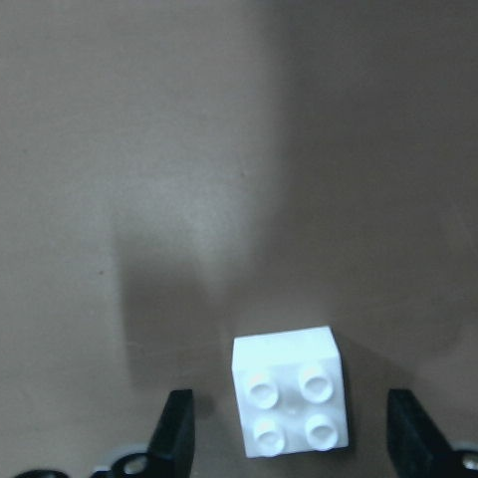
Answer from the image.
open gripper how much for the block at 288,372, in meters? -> I'd put it at 0.033 meters.
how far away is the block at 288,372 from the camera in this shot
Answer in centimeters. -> Looks like 14.2 centimeters.
